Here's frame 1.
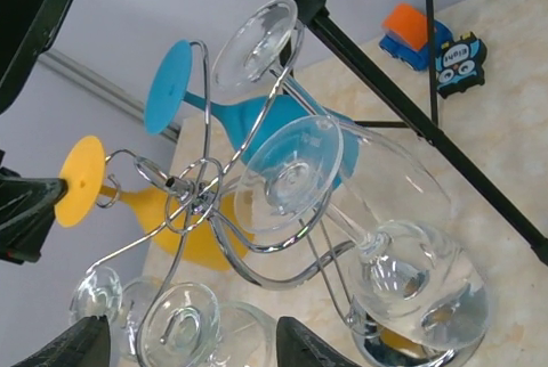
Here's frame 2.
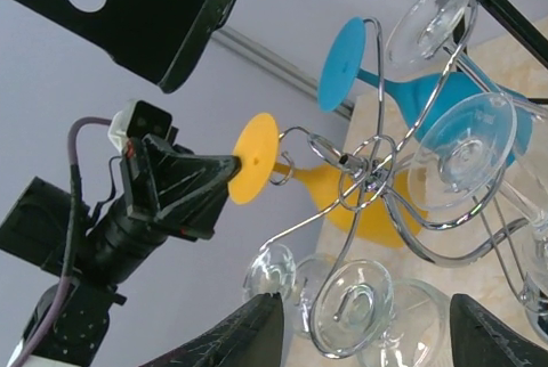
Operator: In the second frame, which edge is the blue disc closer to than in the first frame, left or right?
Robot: right
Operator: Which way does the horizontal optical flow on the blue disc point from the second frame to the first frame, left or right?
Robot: left
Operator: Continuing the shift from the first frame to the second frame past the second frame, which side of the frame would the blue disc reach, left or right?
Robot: right
